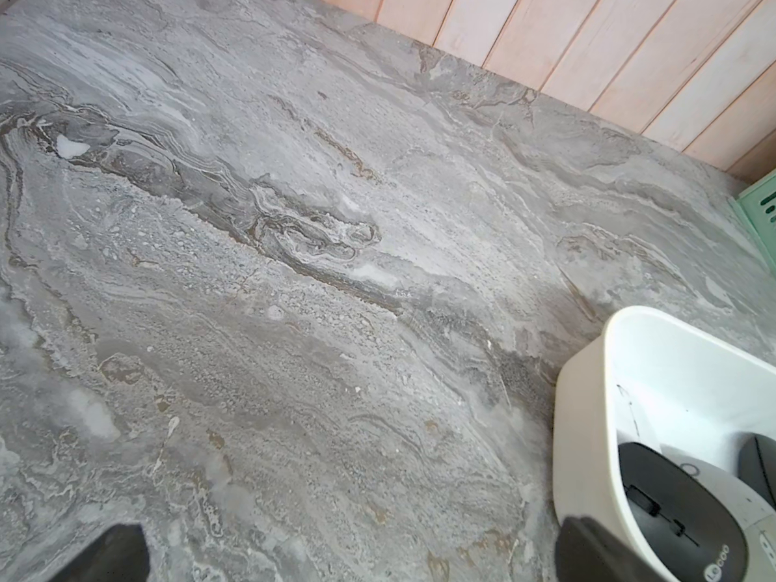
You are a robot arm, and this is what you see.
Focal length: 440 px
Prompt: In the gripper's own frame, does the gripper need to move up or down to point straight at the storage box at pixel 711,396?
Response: down

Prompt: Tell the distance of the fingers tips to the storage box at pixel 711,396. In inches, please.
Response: 13.3

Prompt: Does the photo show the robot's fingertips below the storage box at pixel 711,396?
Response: yes

